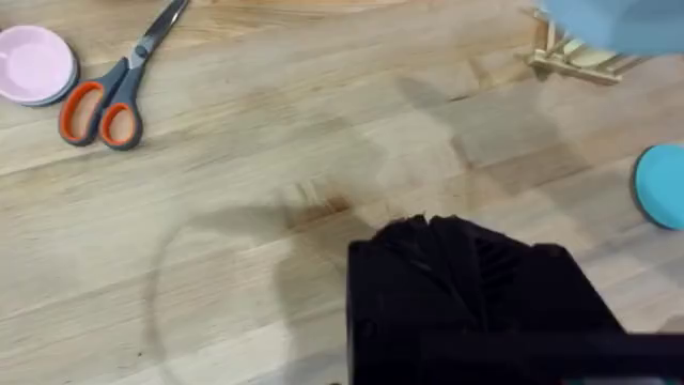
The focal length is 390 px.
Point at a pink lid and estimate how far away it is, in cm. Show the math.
Position in the image: (34, 64)
Opposite edges: (40, 26), (40, 106)
Size in pixels = 106 - 26 = 80 px
Physical size ~ 8.2 cm
Depth = focal length * physical size / size in pixels = 390 * 8.2 / 80 = 40.0 cm
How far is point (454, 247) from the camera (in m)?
0.168
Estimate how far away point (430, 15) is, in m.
0.492
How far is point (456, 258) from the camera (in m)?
0.162
